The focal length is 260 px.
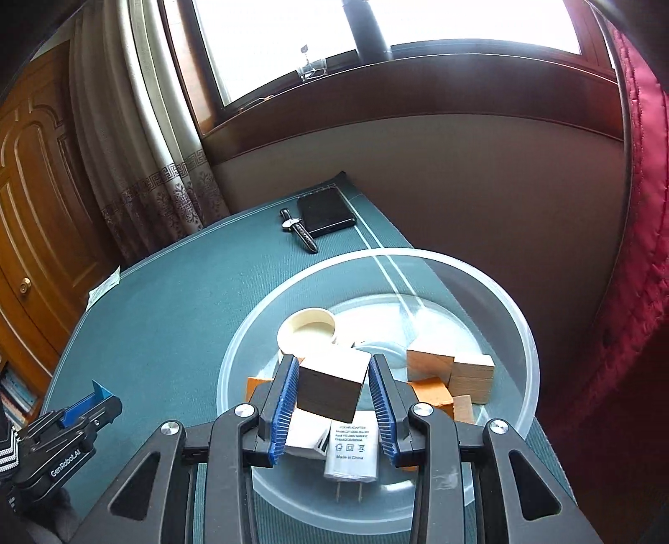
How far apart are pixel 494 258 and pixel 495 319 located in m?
0.373

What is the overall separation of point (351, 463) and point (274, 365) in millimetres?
112

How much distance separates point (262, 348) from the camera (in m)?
0.211

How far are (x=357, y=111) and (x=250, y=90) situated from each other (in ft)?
1.376

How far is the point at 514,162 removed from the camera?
32.1 cm

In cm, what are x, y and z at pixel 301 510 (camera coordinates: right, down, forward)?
(-1.8, 10.8, 9.5)

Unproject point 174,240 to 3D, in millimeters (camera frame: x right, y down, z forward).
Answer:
(-567, -189, 757)

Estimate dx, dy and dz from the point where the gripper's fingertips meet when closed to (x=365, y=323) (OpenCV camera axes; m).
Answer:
(0.024, -0.011, 0.094)

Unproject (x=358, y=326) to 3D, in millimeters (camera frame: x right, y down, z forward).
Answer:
(19, 28, 223)

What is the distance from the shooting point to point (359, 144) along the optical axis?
0.452 meters

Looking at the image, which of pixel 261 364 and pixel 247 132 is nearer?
pixel 261 364

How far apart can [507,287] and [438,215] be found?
8.93 inches

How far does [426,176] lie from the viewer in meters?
0.432

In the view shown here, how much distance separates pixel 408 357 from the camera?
15.0 centimetres

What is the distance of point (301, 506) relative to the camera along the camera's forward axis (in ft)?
0.317

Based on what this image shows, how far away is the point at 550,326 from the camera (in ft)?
1.527

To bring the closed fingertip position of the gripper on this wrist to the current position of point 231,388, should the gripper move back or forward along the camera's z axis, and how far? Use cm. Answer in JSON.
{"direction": "forward", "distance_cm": 3.9}

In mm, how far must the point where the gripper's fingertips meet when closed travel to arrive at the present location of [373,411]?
41

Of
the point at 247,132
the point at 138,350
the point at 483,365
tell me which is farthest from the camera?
the point at 247,132

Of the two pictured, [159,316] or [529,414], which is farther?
[159,316]

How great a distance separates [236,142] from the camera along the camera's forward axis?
0.575m

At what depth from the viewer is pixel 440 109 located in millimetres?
329

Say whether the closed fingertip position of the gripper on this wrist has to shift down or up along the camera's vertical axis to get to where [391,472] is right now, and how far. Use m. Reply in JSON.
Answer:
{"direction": "down", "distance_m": 0.071}

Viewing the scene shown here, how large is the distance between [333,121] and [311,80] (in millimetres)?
117

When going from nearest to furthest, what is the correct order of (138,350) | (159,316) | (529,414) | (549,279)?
(529,414) → (138,350) → (159,316) → (549,279)

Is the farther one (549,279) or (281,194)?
(281,194)

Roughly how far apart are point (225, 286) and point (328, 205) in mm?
212
